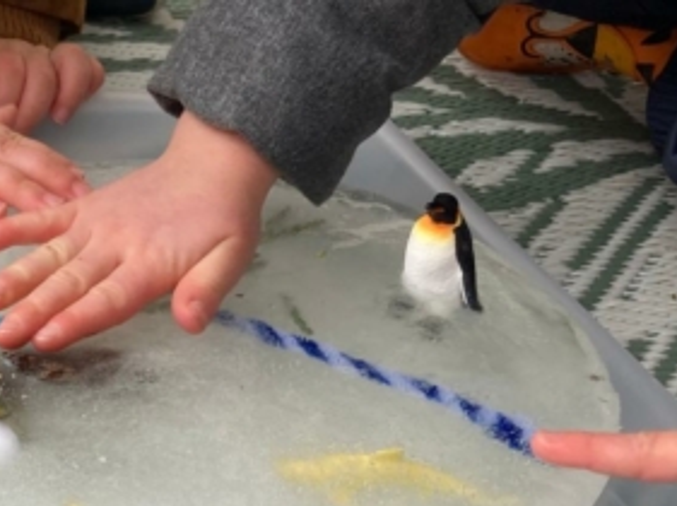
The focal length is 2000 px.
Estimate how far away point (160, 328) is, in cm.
74.6
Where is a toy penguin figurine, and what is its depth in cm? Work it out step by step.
Pixel: (442, 259)
Opposite edges: (439, 193), (444, 314)
Size in pixels = √((444 - 439)² + (314 - 193)²) = 121 px
True size ≈ 4.6 cm
Depth = focal length · true size / size in pixels = 2000 · 4.6 / 121 = 76.0 cm
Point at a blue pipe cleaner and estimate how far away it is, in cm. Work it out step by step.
Pixel: (391, 379)
Opposite edges: (218, 314), (531, 434)
Size in pixels = √((531 - 218)² + (434 - 314)²) = 335 px
True size ≈ 11.9 cm
Depth = focal length · true size / size in pixels = 2000 · 11.9 / 335 = 71.0 cm
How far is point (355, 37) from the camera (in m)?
0.80
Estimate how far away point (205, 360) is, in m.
0.73
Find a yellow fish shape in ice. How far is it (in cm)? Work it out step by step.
Pixel: (381, 475)
Opposite edges: (280, 466), (514, 499)
Size in pixels = √((514 - 280)² + (499 - 466)²) = 236 px
True size ≈ 8.0 cm
Depth = focal length · true size / size in pixels = 2000 · 8.0 / 236 = 67.8 cm
